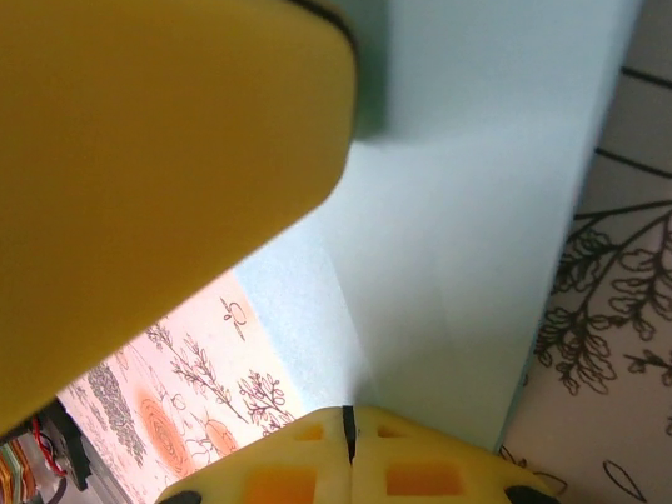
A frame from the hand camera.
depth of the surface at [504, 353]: 6 cm
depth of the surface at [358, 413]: 9 cm
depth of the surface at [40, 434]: 40 cm
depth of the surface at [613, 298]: 5 cm
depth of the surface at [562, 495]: 7 cm
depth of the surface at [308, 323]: 9 cm
